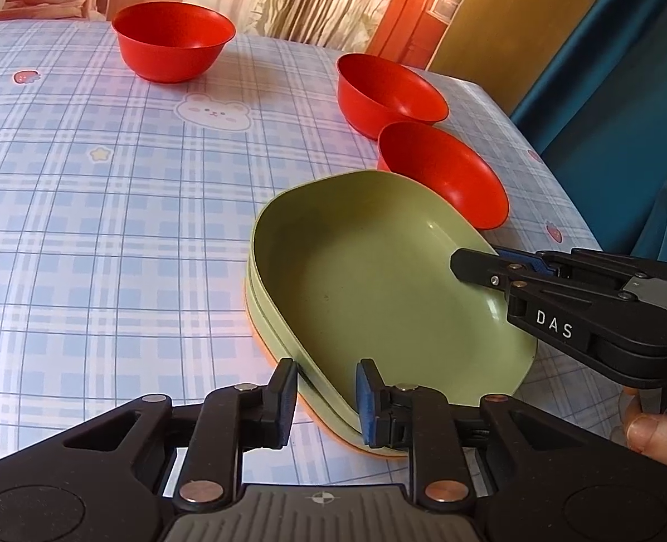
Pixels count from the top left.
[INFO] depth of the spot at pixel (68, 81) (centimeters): 29.5
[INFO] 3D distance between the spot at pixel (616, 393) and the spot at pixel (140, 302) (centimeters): 40.2
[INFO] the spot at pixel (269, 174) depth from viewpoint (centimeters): 31.5
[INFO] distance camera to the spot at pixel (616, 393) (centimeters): 31.7
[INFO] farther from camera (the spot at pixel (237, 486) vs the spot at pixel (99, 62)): spot at pixel (99, 62)
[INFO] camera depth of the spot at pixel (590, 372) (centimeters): 32.5
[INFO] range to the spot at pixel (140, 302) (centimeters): 21.6
